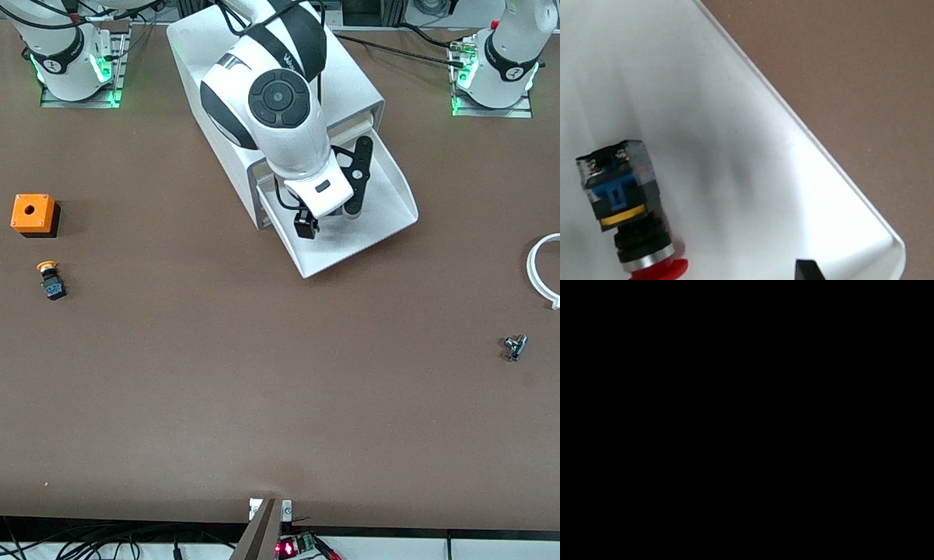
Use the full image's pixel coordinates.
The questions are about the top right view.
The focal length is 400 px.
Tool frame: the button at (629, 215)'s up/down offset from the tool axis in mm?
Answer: 9 mm up.
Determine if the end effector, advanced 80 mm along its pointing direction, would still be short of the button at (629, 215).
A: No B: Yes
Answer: A
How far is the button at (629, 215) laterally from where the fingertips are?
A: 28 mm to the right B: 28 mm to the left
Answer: B
